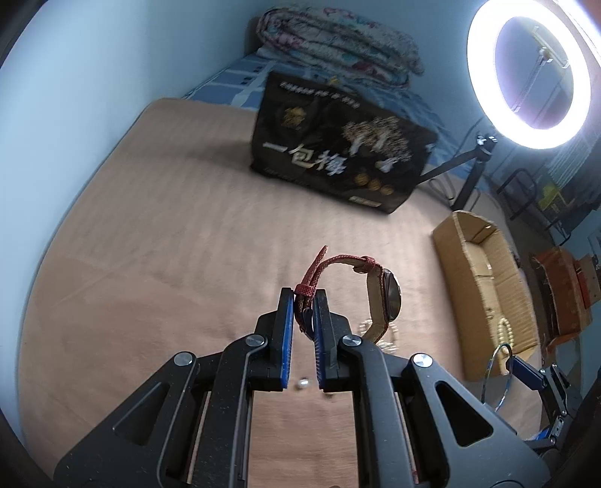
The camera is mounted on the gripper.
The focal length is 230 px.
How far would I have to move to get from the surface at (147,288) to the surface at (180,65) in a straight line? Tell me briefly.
The distance separating the surface at (147,288) and the surface at (180,65) is roughly 510 millimeters.
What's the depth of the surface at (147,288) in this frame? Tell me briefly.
The depth of the surface at (147,288) is 193 millimeters.
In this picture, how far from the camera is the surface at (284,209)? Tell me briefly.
The surface at (284,209) has a depth from the camera of 297 millimeters.
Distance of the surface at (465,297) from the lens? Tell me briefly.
The z-distance from the camera to the surface at (465,297) is 249 millimeters.
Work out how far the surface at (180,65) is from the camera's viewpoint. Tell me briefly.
The camera sees the surface at (180,65) at a depth of 378 millimeters.
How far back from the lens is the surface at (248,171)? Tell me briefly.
Looking through the camera, the surface at (248,171) is about 319 millimeters away.
